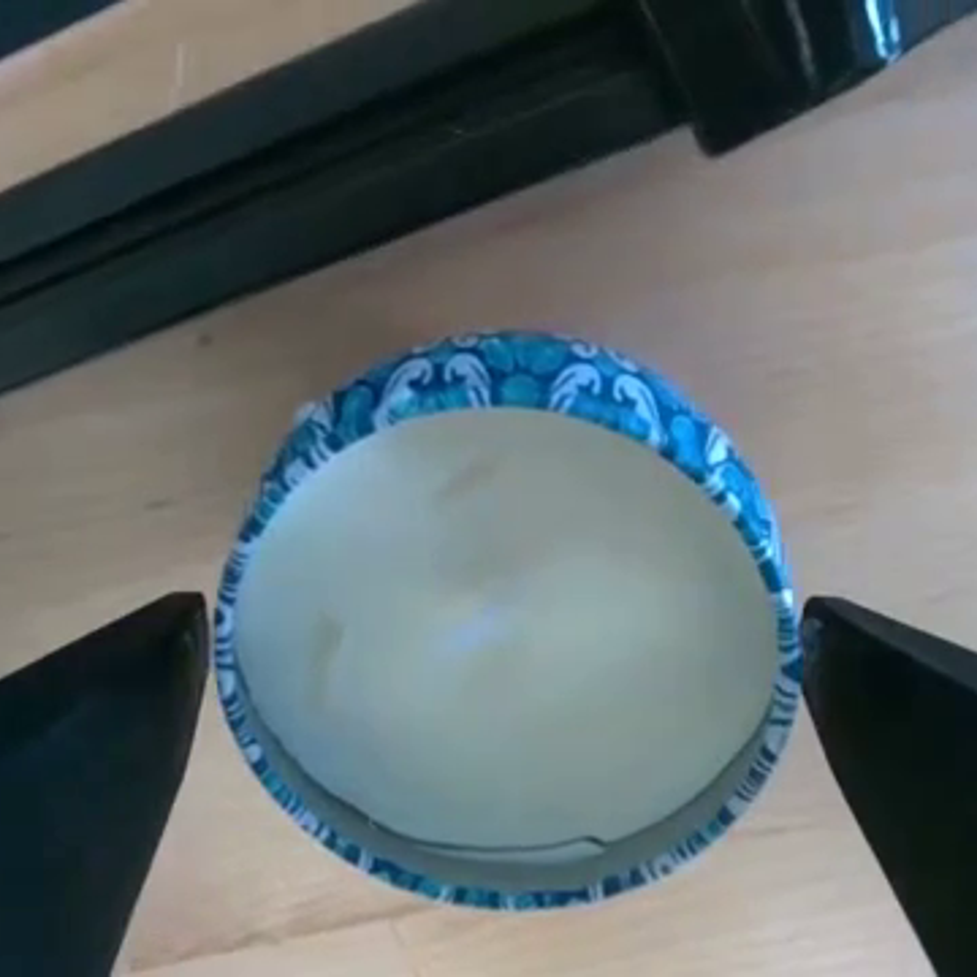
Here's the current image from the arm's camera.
Query: How broad is the blue-and-white patterned round candle holder seen at x=500, y=622?
[1] 6 cm
[2] 3 cm
Result: 1
Query: What's the camera depth reading for the blue-and-white patterned round candle holder seen at x=500, y=622?
[1] 9 cm
[2] 65 cm
[3] 18 cm
[4] 34 cm
Result: 1
